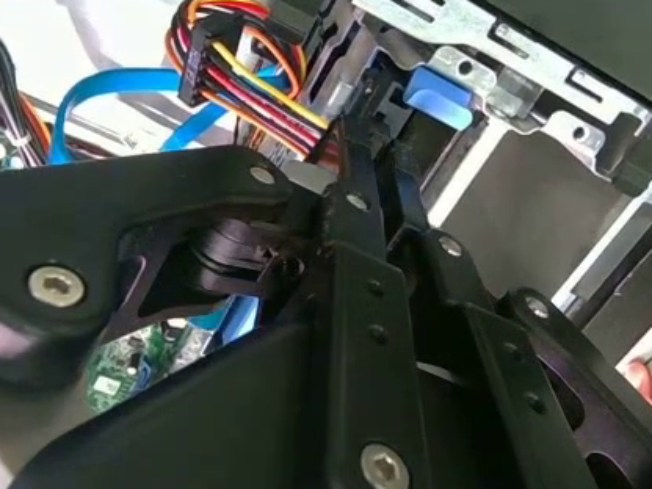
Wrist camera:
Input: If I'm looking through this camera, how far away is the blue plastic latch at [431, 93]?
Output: About 14.7 cm from the camera.
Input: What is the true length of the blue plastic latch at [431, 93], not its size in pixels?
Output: 1.7 cm end to end.
